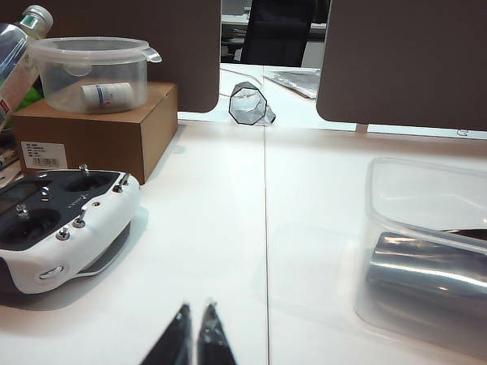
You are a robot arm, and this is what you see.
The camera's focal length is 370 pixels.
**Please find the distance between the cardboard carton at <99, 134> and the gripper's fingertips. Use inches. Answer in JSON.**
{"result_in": 16.6}

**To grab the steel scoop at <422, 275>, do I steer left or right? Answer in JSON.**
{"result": "right"}

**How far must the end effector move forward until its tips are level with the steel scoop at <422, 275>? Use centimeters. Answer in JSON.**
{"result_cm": 18.3}

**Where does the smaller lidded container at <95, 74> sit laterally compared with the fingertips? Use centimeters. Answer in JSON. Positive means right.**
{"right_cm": -17.1}

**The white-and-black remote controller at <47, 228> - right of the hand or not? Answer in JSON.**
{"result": false}

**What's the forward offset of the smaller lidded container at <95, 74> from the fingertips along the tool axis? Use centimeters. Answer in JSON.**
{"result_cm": 40.3}

